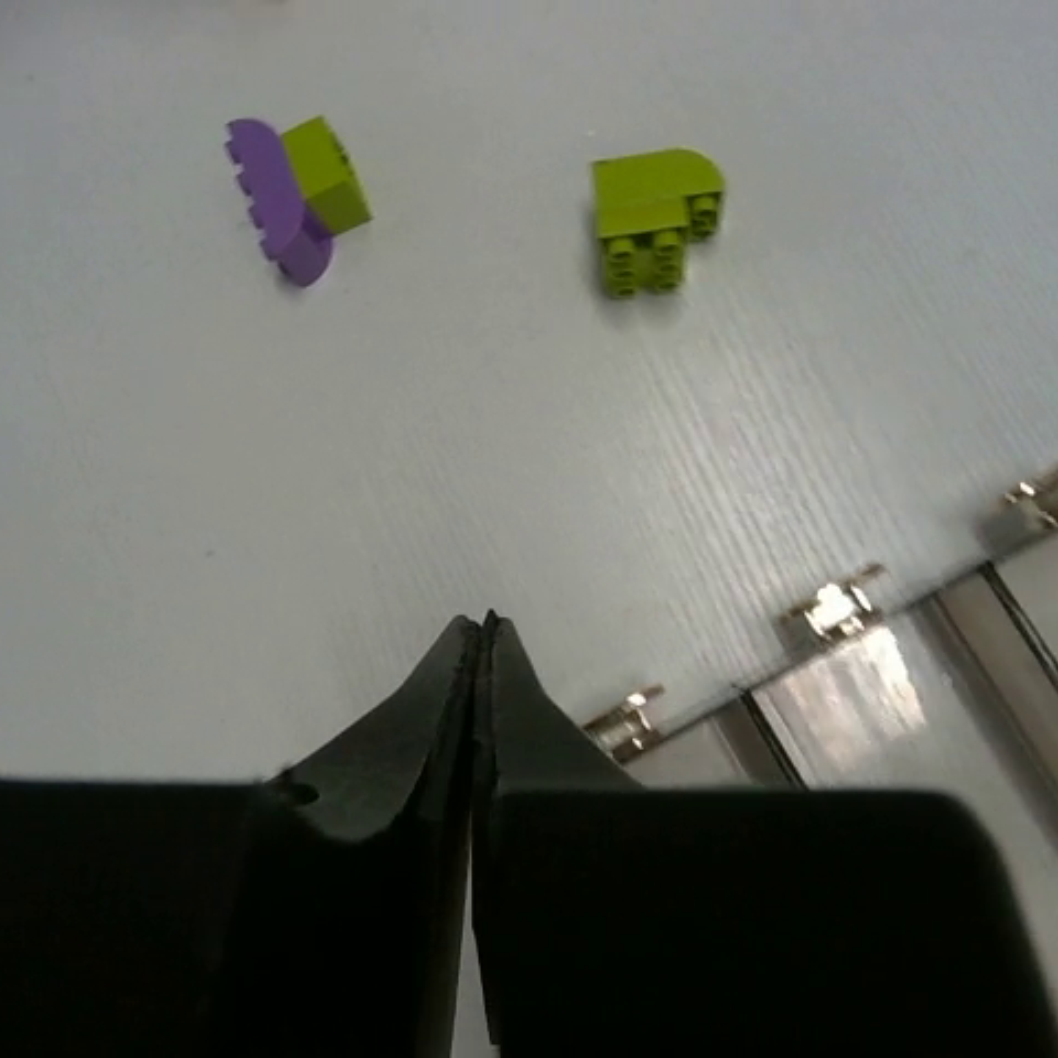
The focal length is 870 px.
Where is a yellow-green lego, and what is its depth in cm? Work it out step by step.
Position in the image: (662, 197)
Opposite edges: (653, 153), (669, 291)
Apparent size = √((669 − 653)² + (291 − 153)²) = 139 px
Real size ≈ 5.0 cm
Distance = focal length × real size / apparent size = 870 × 5.0 / 139 = 31.3 cm
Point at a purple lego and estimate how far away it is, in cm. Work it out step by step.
Position in the image: (294, 243)
Opposite edges: (233, 122), (315, 279)
Apparent size = √((315 − 233)² + (279 − 122)²) = 177 px
Real size ≈ 6.9 cm
Distance = focal length × real size / apparent size = 870 × 6.9 / 177 = 33.9 cm
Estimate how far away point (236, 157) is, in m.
0.351
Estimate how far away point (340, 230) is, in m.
0.365
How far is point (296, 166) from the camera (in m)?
0.341
